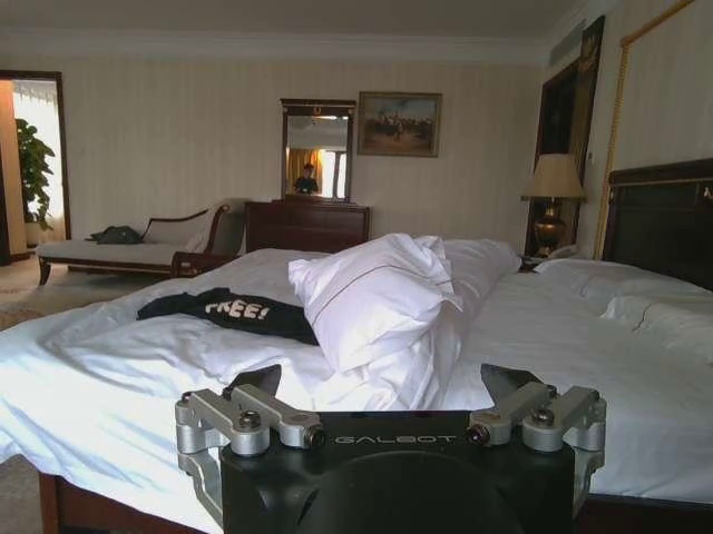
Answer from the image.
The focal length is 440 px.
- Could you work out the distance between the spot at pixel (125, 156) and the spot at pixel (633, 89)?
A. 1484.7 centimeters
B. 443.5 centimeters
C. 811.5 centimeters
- B. 443.5 centimeters
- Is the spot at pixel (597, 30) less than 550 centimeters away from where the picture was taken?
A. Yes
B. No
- A. Yes
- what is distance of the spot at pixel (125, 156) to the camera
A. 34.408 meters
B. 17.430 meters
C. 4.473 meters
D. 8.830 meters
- C. 4.473 meters
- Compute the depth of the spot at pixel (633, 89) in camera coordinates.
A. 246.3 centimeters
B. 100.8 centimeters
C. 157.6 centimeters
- A. 246.3 centimeters
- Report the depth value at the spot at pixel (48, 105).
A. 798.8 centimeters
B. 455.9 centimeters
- B. 455.9 centimeters
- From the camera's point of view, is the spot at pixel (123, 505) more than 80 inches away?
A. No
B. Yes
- A. No
